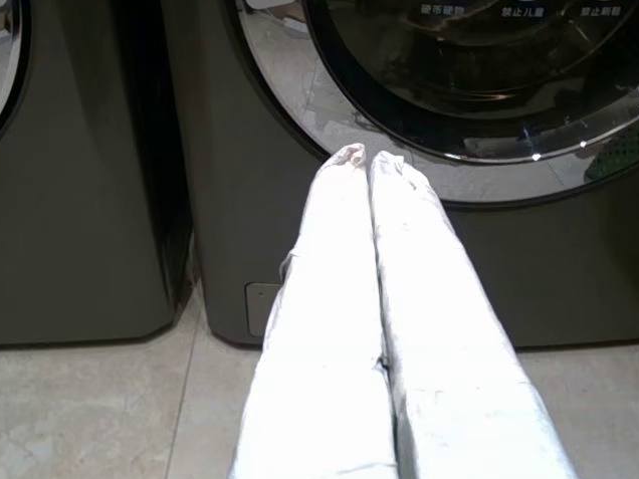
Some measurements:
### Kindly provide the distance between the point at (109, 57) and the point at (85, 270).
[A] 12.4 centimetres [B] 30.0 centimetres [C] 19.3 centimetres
B

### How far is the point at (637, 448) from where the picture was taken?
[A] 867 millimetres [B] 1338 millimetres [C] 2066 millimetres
A

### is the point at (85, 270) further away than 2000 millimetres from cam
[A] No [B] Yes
A

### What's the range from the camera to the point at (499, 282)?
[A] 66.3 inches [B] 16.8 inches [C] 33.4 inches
C

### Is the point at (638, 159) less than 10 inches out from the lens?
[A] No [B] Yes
A

